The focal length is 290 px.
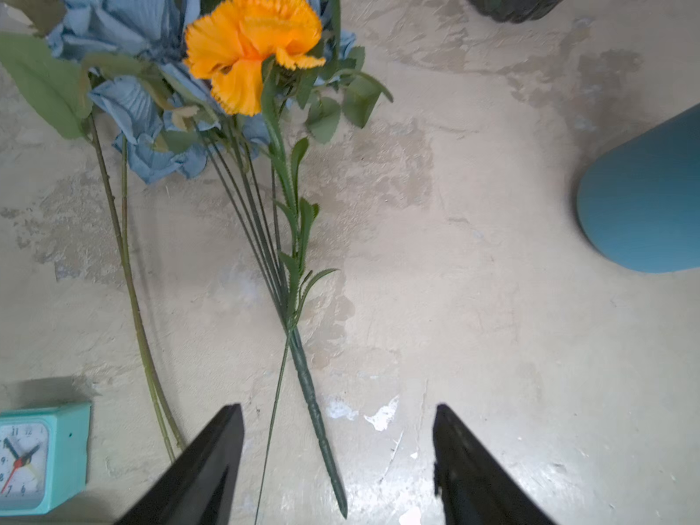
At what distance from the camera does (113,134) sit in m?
0.265

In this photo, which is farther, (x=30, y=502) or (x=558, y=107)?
(x=558, y=107)

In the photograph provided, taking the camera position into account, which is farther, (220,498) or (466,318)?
(466,318)

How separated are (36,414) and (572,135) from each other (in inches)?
18.91

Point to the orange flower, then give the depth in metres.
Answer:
(249, 49), 0.143 metres

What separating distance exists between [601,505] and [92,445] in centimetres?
39.0

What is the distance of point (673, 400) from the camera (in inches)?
9.58

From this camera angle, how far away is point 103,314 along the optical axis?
241mm

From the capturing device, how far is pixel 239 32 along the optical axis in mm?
136

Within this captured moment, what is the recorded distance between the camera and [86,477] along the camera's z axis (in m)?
0.223

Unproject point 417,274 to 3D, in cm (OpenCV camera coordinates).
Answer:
(5.6, 0.9, 25.2)

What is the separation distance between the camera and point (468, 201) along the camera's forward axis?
0.262 m

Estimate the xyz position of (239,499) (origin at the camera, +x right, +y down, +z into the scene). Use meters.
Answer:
(-0.085, 0.169, 0.224)

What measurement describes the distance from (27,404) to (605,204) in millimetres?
481

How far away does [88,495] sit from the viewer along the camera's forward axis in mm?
221

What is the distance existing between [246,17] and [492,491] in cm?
18.5

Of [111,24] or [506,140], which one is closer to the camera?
[111,24]

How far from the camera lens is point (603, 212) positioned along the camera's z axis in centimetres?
23.3
